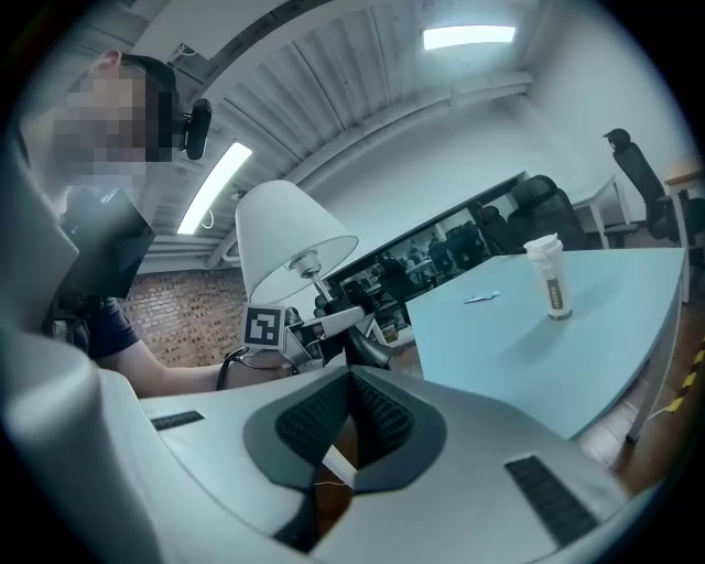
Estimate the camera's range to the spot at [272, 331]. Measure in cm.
20.8 cm
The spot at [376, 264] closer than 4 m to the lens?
Yes
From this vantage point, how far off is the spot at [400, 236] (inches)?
83.3 in
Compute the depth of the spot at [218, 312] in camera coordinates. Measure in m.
2.057 m
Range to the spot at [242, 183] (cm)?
178.4 cm
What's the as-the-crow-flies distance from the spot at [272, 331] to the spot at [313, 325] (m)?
0.060 m
